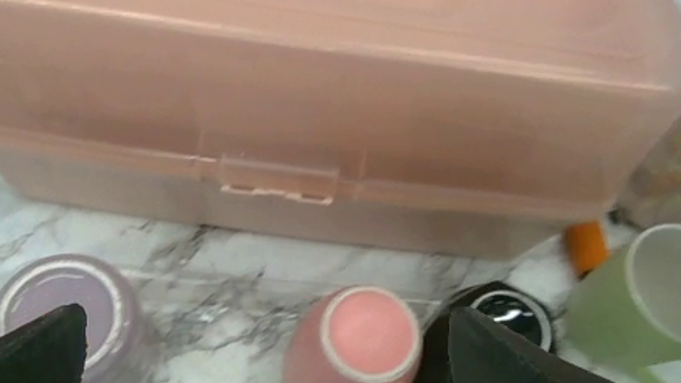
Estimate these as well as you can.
Does the green mug seen at x=663, y=299 need to be pushed right or left to be horizontally centred in the photo?
=> left
The pink mug seen at x=359, y=346 stays put; if you carried the green mug seen at x=663, y=299 there, would you move it right or left across the image?
=> left
Would 20 cm of travel straight ahead put the fingertips short of the green mug seen at x=663, y=299? Answer yes or no.
=> no
